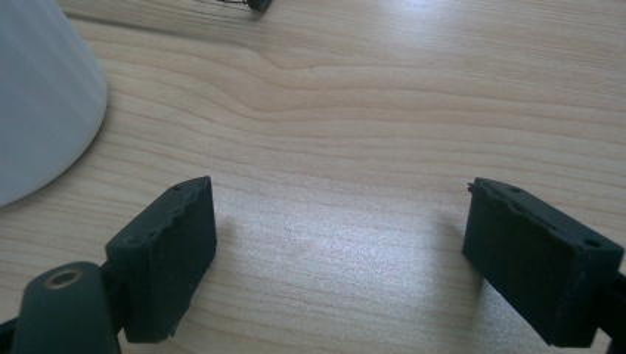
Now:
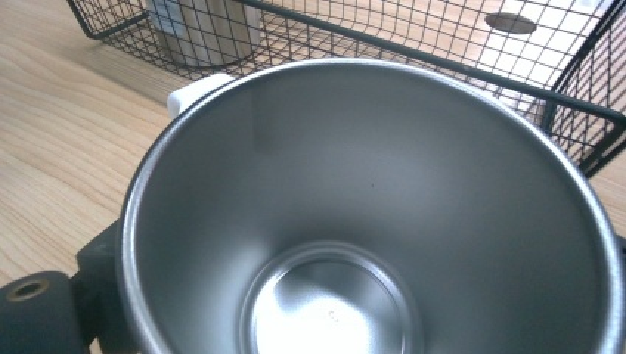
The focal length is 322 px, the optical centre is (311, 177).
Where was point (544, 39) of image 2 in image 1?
out of view
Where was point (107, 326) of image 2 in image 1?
on the gripper
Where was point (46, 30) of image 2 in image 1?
out of view
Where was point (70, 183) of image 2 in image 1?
out of view
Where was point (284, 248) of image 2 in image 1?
out of view
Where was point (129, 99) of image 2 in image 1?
out of view
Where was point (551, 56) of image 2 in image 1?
out of view
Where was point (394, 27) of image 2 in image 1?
out of view
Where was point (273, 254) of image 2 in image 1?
out of view
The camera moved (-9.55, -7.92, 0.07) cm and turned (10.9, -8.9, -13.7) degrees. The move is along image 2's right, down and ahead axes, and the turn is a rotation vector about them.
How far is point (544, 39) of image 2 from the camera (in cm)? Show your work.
Match in image 1: out of view, so can't triangulate
Estimated depth ≈ 30.7 cm
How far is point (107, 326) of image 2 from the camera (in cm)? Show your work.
Match in image 1: it moves with the camera, so can't triangulate
Estimated depth ≈ 6.6 cm
